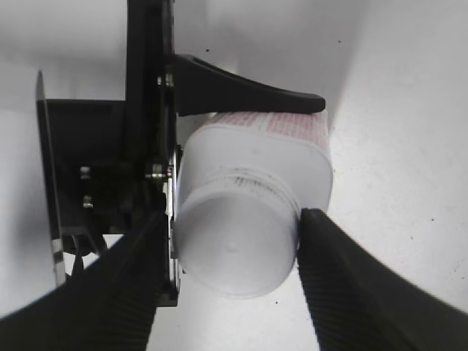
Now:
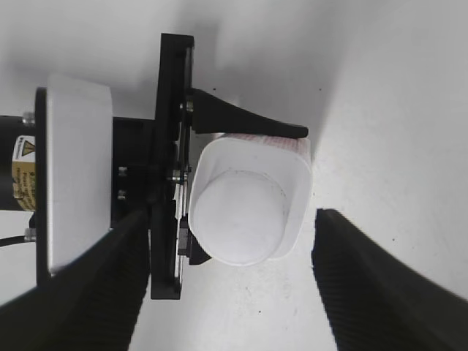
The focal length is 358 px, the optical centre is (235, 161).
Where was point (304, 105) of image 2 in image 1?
[319, 63]
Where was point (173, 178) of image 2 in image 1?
[153, 174]
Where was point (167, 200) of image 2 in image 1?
[152, 199]
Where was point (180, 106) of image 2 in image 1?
[158, 80]
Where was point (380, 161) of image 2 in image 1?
[417, 128]
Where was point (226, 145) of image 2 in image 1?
[216, 137]
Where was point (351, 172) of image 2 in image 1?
[380, 143]
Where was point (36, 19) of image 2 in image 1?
out of view
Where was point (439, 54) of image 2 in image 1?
out of view
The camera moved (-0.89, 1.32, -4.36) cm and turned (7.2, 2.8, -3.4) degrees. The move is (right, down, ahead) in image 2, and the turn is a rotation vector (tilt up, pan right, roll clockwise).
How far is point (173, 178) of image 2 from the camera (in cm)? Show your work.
In image 1: (153, 174)
Lens distortion: small
Corrected for the turn = (153, 174) rotated by (-7.2, -2.8, 3.4) degrees = (131, 214)
Parallax in x = 131 - 173 = -42 px
Pixels from centre = 131 - 235 = -104 px
Depth = (focal length · move right - pixels from centre · move ahead) / parallax = (358 · (-0.89) - (-104) · (-4.36)) / (-42) = (-318.62 - 453.44) / (-42) = -772.06 / (-42) = 18.4 cm
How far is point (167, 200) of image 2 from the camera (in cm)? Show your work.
In image 1: (152, 199)
Lens distortion: small
Corrected for the turn = (152, 199) rotated by (-7.2, -2.8, 3.4) degrees = (128, 240)
Parallax in y = 240 - 200 = 40 px
Pixels from centre = 240 - 161 = 79 px
Depth = (focal length · move down - pixels from centre · move ahead) / parallax = (358 · 1.32 - 79 · (-4.36)) / 40 = (472.56 - (-344.44)) / 40 = 817 / 40 = 20.4 cm
